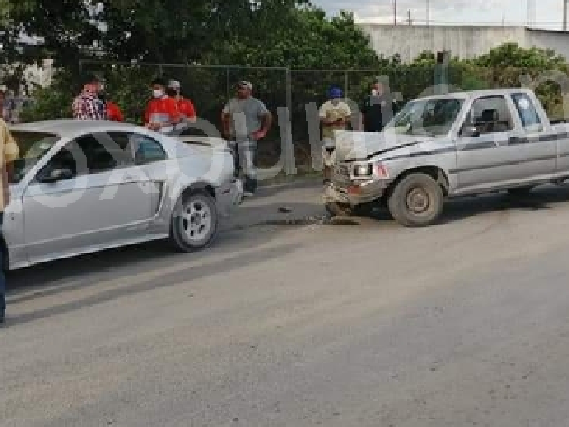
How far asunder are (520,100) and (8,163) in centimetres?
732

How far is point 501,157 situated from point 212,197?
12.7 feet

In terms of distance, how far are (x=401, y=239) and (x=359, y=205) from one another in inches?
54.8

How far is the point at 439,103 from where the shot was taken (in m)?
11.8

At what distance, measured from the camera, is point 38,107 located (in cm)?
1476

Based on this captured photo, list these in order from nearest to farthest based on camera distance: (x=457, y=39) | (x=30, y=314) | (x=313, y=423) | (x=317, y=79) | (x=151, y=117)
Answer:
1. (x=313, y=423)
2. (x=30, y=314)
3. (x=151, y=117)
4. (x=317, y=79)
5. (x=457, y=39)

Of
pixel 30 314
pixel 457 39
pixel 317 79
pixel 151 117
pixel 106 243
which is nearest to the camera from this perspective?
pixel 30 314

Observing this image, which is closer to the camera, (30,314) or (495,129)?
(30,314)

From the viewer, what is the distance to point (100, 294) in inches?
312

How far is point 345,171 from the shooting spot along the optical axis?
36.1 feet

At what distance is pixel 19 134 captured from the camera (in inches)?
347

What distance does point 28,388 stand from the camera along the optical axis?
542 centimetres

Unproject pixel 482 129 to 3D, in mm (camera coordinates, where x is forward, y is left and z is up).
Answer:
(11494, -2471, 1049)

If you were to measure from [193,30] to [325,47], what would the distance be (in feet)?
23.4

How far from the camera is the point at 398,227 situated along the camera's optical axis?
36.6 feet

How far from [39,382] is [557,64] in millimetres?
26001

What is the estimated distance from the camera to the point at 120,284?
827 cm

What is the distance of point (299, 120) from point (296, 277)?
10.5m

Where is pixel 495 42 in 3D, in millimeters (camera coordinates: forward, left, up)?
(42253, -9697, 7878)

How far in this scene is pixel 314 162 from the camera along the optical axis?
1756cm

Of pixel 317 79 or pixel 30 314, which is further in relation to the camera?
pixel 317 79

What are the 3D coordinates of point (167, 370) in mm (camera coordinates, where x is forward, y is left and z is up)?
(5711, 723, -964)

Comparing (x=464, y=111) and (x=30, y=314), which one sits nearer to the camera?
(x=30, y=314)
